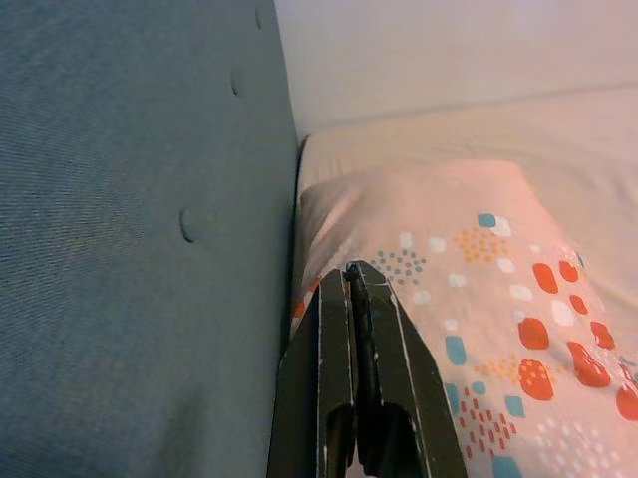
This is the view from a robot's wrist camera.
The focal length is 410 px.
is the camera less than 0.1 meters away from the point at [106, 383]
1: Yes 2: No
2
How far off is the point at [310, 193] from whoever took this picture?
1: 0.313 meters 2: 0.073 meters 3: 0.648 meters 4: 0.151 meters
3
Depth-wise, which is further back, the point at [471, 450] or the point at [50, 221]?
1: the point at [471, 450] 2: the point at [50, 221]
1
